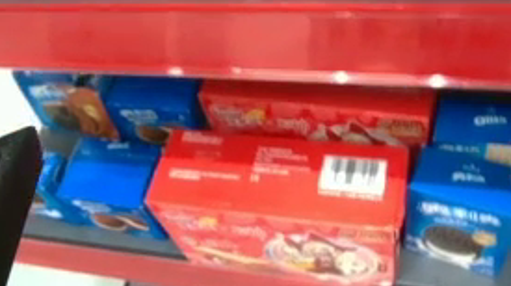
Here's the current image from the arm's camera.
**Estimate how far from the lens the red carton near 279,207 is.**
around 55.4 centimeters

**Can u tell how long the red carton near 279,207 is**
around 23.8 centimeters

